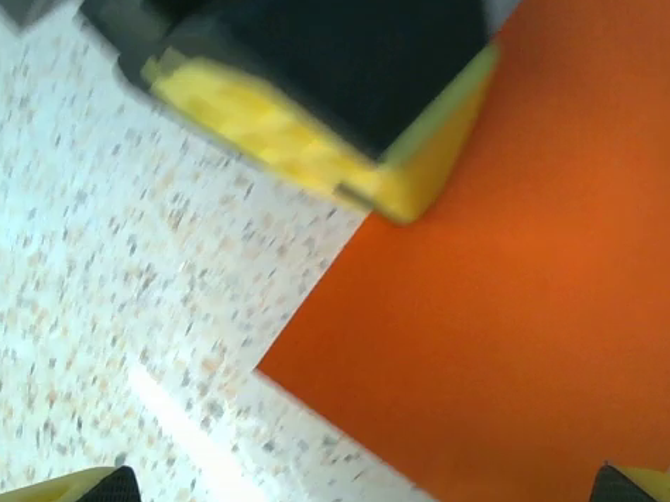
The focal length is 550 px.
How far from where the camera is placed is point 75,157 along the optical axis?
0.653 ft

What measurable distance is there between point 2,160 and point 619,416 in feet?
0.724

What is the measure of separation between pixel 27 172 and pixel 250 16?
0.160 metres

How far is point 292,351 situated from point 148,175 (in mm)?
79

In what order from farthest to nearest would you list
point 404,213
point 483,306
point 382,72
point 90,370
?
point 90,370, point 483,306, point 404,213, point 382,72

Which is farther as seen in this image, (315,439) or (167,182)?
(167,182)

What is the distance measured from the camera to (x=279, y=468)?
0.508 ft

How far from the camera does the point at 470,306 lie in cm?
15.2

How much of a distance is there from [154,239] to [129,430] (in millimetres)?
61

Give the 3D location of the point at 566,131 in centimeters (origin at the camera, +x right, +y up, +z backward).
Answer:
(6.6, 3.4, -15.6)

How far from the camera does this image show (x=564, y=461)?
0.137 m

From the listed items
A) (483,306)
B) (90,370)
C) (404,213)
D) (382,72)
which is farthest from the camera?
(90,370)

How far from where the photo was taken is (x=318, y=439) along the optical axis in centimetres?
15.4

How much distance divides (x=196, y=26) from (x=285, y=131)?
0.98 inches

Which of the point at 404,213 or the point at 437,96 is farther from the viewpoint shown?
the point at 404,213

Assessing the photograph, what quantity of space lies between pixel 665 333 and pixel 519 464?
2.00 inches

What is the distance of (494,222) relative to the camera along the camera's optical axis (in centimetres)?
15.6

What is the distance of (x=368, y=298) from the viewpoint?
0.525ft

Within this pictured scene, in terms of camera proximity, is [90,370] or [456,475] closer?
[456,475]

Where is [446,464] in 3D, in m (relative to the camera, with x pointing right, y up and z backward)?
(0.030, -0.058, -0.144)

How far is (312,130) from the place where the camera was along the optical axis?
92mm

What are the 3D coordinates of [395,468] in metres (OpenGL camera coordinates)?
(0.017, -0.060, -0.147)

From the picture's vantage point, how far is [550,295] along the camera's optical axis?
0.147 m
